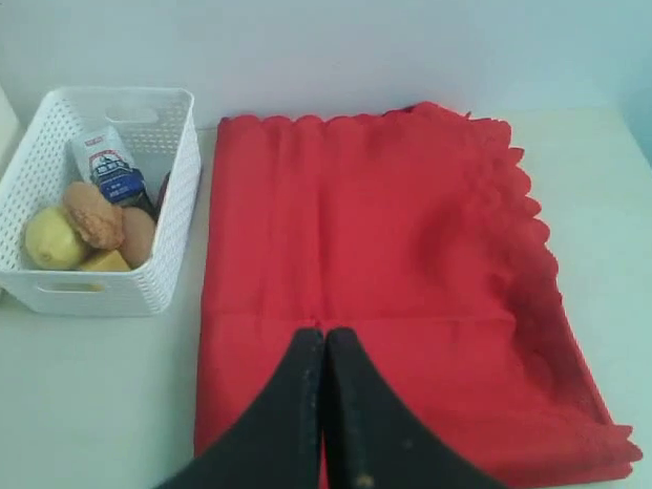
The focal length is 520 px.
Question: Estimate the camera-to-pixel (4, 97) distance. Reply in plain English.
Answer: Maybe 47.6cm.

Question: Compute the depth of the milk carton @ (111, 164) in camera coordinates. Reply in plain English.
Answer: It's 50.1cm away.

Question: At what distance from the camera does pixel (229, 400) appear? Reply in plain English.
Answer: Depth: 39.1cm.

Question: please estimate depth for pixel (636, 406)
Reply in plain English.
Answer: Somewhere near 41.6cm.

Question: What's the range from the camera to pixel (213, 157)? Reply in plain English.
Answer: Approximately 57.8cm.

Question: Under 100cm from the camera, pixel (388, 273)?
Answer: Yes

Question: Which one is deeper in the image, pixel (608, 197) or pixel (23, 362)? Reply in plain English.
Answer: Pixel (608, 197) is further away.

